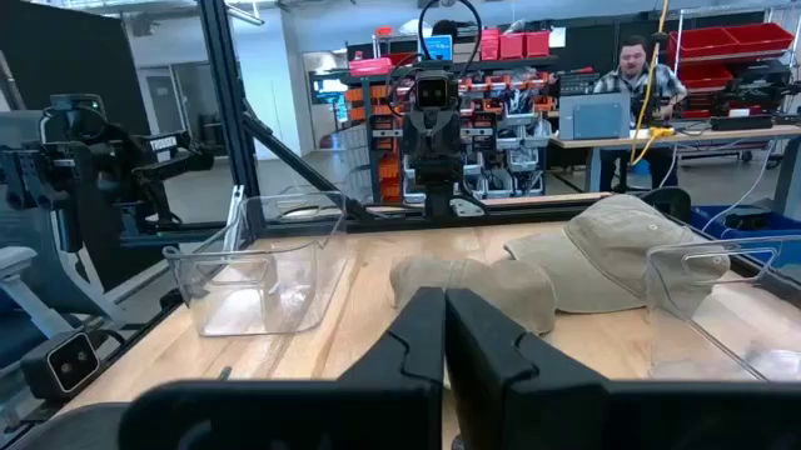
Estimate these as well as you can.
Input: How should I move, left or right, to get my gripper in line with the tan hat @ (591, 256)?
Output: Right.
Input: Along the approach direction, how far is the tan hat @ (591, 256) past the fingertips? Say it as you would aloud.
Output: Three hundred twenty millimetres.
